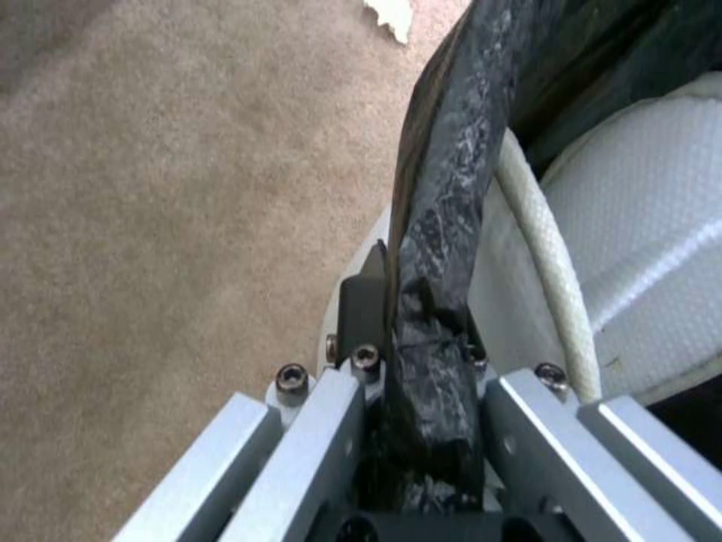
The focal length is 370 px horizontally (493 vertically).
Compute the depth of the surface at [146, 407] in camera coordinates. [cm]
Depth: 37.3 cm.
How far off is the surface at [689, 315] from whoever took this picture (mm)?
It's about 143 mm away.
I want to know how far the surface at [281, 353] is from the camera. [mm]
Maybe 432 mm.
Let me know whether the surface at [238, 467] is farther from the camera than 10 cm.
No.
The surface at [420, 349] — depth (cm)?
About 8.1 cm.
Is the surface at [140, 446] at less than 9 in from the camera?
No.
